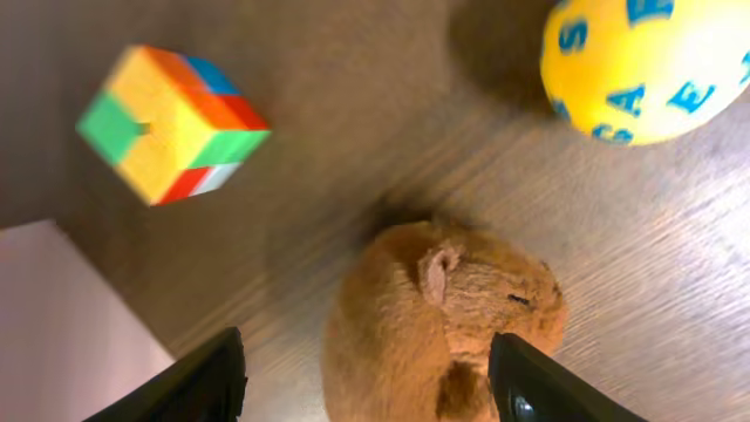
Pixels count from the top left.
(1) From the brown plush animal, is the multicolour cube at (170,124) down or up in the frame?
Solution: Up
(2) With respect to the multicolour cube at (170,124), is the brown plush animal on the right or the left as seen in the photo?
Solution: Right
(3) fingertips short of the multicolour cube at (170,124) after moving the gripper 2.2 inches forward? True or false?
Solution: True
